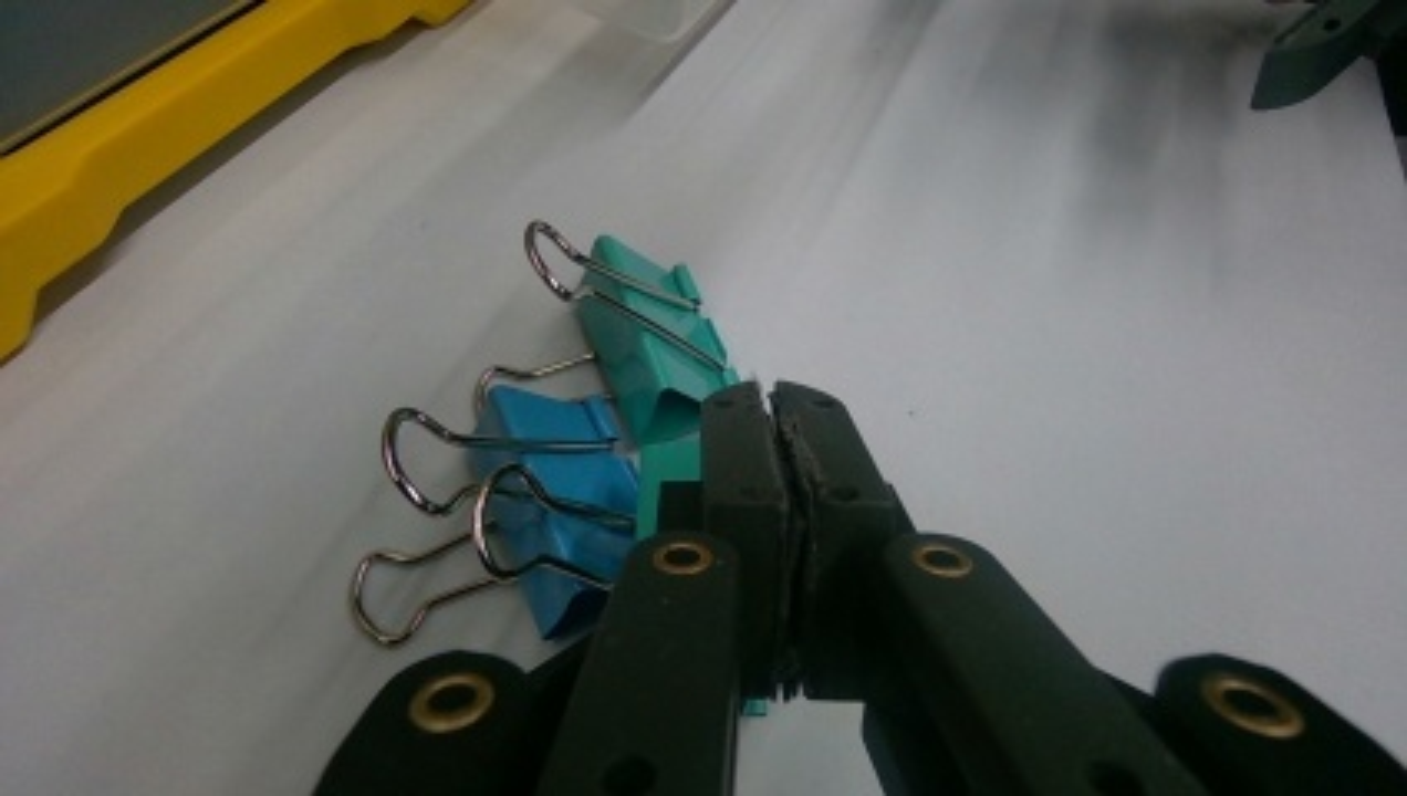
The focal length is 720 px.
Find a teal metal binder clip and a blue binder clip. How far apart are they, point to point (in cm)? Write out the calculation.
Teal metal binder clip: at (652, 339), depth ≈ 14.1 cm
Blue binder clip: at (539, 442), depth ≈ 12.7 cm
Difference in the image plane ≈ 2.7 cm
Depth difference = 14.1 − 12.7 = 1.4 cm
Straight-line distance = √(difference in the image plane² + depth difference²) = √(2.7² + 1.4²) = 3.0 cm
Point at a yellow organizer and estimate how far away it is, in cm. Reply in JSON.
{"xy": [81, 174], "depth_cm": 14.7}
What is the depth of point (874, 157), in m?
0.215
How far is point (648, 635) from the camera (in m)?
0.061
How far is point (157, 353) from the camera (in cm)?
15.2
